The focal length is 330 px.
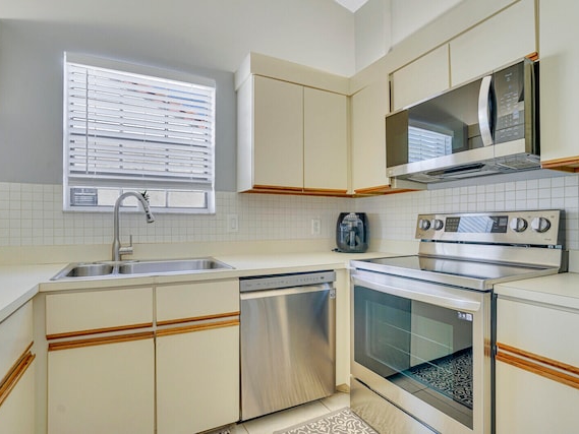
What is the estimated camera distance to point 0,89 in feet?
5.58

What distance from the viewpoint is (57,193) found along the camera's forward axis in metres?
1.82

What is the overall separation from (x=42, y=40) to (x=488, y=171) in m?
2.50

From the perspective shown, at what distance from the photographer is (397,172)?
192 cm

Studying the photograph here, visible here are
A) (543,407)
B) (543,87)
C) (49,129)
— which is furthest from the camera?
(49,129)

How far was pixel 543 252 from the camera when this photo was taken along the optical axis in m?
1.51

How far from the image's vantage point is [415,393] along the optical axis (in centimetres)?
148

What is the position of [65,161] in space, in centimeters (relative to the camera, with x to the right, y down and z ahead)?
(-129, -32, 185)

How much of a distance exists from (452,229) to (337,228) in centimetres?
84

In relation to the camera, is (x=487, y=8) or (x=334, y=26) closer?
(x=487, y=8)

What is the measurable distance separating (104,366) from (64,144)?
1260mm

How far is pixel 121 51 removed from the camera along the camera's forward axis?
1971 millimetres

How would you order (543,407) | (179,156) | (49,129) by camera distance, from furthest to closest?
(179,156)
(49,129)
(543,407)

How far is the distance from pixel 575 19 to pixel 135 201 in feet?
7.42

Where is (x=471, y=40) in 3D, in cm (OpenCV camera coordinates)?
(87, -85, 159)

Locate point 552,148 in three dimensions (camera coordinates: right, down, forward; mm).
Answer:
(1018, -265, 1302)

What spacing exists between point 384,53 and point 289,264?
73.1 inches

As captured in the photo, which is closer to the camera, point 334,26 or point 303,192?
point 303,192

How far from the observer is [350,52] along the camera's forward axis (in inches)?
111

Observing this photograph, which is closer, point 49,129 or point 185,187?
point 49,129

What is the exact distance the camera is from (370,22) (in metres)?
2.66

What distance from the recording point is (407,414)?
150 cm

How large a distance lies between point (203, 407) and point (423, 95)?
77.0 inches
